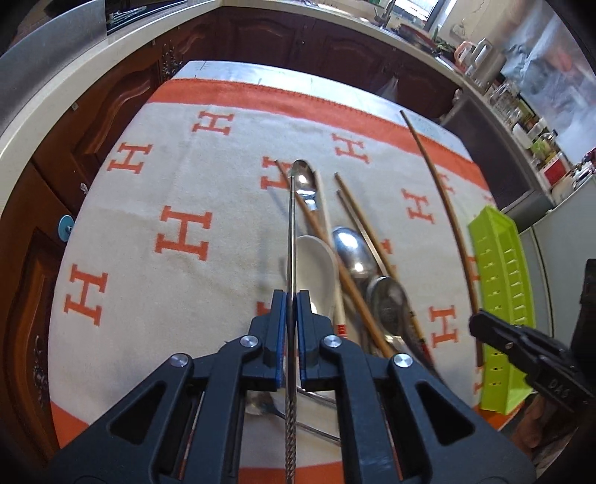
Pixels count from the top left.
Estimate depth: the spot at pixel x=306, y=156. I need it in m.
around 0.244 metres

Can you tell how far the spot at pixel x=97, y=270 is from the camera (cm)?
around 13.7 centimetres

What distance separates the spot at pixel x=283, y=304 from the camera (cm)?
around 10.3 centimetres

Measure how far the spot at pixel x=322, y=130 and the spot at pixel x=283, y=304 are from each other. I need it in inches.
around 9.5 inches

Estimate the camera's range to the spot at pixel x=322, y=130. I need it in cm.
around 27.3 centimetres

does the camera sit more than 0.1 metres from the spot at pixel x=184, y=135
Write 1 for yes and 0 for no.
1

